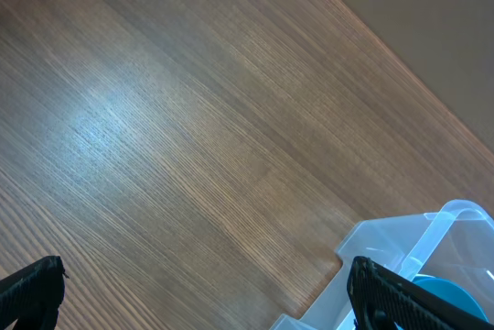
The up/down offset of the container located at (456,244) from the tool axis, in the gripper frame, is 0.139 m down.
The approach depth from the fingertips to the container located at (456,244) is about 0.173 m.
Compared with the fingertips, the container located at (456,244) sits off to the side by 0.264 m right.
